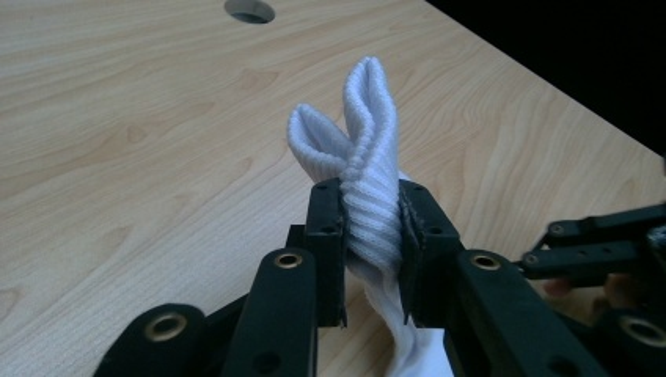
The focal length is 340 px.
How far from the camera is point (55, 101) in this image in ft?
0.715

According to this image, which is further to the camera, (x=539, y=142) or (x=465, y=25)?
(x=465, y=25)

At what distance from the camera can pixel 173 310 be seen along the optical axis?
0.200 feet

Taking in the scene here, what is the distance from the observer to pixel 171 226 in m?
0.190

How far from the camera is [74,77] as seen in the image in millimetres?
232

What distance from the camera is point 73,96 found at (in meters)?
0.224

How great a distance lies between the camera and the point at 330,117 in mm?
278

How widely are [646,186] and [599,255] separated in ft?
0.804

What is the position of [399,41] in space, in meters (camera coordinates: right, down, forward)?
(0.074, -0.165, 0.381)

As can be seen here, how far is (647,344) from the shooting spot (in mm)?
53

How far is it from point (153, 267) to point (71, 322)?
3.9cm

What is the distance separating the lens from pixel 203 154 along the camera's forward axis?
0.733 feet

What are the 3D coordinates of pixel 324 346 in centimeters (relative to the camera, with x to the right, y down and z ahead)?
(-0.5, 8.0, 17.4)

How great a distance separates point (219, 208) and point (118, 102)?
4.24 inches

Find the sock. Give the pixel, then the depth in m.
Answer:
(369, 157), 0.099 m

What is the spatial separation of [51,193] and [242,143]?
110 millimetres

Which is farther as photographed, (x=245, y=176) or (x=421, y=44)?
(x=421, y=44)

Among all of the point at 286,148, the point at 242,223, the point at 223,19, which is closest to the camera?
the point at 242,223
